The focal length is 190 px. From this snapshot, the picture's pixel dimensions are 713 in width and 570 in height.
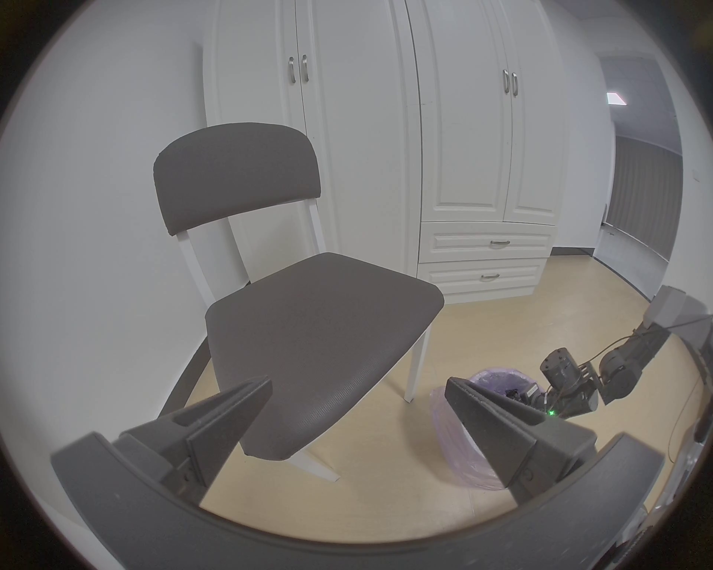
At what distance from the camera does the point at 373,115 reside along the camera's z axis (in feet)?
1.694

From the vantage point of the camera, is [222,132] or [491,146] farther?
[491,146]

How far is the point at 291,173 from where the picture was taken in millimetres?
417

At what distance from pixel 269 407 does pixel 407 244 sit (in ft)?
2.413

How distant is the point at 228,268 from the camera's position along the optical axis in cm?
97.3

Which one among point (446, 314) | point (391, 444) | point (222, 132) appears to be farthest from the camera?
point (446, 314)

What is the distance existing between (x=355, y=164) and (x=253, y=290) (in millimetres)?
537

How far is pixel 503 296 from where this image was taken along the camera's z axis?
92.7 cm

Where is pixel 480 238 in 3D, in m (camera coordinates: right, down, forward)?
(0.547, -0.209, 0.738)

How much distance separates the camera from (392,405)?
0.558 metres

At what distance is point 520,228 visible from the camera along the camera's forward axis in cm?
70.3

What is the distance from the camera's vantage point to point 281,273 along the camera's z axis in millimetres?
452

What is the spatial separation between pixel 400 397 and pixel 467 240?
0.680 metres

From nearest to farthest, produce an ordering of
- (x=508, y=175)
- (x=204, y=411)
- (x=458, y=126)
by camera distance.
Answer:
1. (x=204, y=411)
2. (x=458, y=126)
3. (x=508, y=175)

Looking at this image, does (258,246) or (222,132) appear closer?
(222,132)

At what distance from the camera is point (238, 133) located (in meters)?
0.304

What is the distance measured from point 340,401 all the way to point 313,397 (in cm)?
3.0

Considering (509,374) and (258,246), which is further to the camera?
(258,246)

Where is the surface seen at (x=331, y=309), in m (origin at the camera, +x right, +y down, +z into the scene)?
(-0.040, 0.040, 0.320)

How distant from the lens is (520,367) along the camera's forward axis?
57.7 cm

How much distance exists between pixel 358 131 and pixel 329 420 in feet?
2.504

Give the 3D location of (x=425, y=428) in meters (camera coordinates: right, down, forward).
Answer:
(0.210, 0.430, 0.477)

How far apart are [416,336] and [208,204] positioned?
0.450 m
